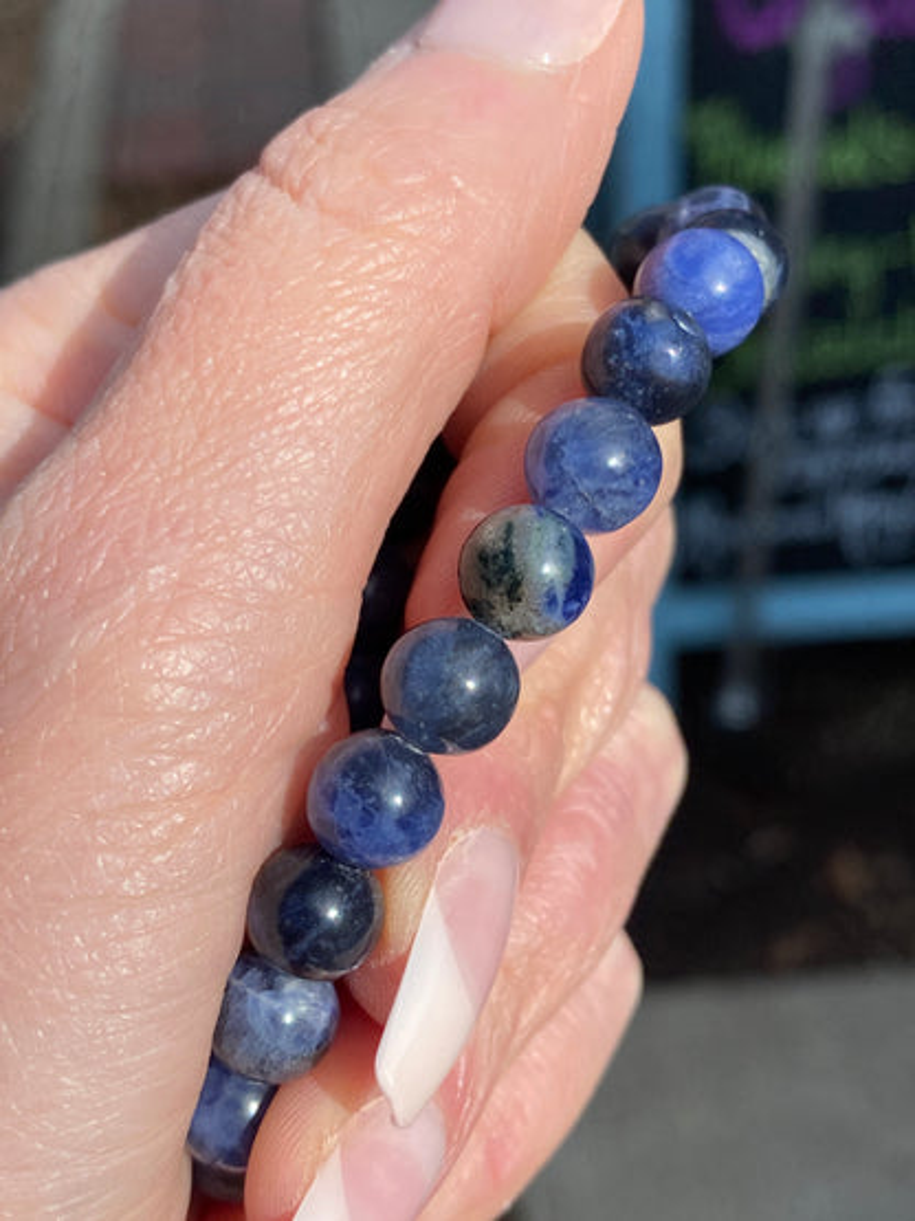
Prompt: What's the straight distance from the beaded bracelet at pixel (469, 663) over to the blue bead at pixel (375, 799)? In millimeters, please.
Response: 10

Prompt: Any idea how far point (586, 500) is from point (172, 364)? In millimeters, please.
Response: 26

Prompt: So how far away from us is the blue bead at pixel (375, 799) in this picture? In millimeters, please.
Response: 131

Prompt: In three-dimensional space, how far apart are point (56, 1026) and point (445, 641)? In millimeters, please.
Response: 31

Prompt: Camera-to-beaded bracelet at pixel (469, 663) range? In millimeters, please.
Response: 131

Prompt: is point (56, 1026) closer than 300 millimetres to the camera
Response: yes

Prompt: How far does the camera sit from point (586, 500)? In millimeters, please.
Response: 135

